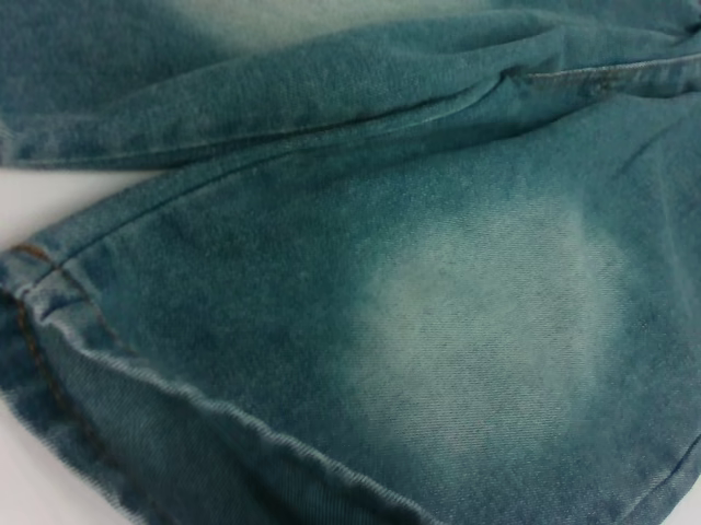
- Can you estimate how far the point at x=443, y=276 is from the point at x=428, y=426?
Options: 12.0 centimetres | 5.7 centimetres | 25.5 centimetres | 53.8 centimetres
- 5.7 centimetres
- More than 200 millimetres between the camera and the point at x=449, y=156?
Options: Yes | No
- Yes
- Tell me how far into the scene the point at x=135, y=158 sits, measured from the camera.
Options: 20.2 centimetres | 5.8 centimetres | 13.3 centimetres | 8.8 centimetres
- 20.2 centimetres
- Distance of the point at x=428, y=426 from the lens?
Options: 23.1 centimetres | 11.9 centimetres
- 23.1 centimetres
